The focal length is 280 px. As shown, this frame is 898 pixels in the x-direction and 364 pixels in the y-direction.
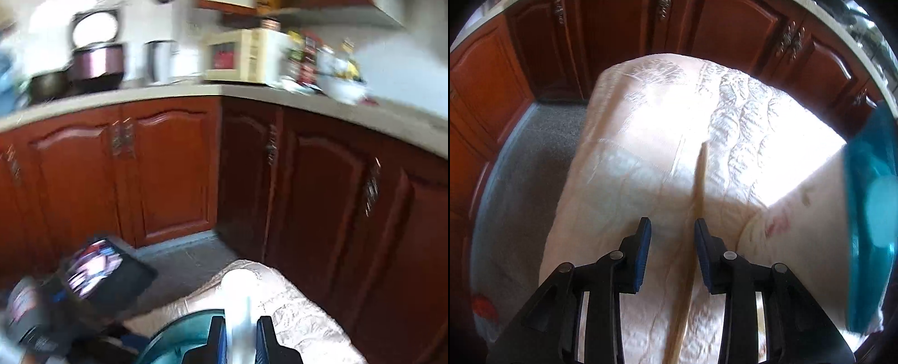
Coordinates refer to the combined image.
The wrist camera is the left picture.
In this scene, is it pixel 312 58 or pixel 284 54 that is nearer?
pixel 312 58

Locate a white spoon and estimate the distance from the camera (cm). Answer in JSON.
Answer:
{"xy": [239, 305], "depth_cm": 10.3}

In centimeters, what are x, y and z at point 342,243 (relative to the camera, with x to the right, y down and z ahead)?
(34.2, 16.3, 74.3)

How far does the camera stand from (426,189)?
51.3 cm

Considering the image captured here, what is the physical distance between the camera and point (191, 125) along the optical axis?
3.898 ft

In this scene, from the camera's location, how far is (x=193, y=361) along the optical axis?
79mm

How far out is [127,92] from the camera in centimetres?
99.4

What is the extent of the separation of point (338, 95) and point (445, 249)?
1.797 ft

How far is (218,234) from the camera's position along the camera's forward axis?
1.44 m

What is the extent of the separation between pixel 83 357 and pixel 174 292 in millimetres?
1021

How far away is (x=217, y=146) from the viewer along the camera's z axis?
1289 mm

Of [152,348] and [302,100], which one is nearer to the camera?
[152,348]

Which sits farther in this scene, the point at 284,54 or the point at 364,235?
the point at 284,54

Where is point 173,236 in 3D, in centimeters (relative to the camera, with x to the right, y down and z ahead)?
(-24.8, 26.0, 134.3)

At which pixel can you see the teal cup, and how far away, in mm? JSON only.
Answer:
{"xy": [159, 355], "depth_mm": 173}

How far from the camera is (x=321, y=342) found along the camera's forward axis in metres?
0.25

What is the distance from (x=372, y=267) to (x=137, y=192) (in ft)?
3.07

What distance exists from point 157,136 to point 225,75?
561 millimetres

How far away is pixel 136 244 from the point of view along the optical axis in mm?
1248
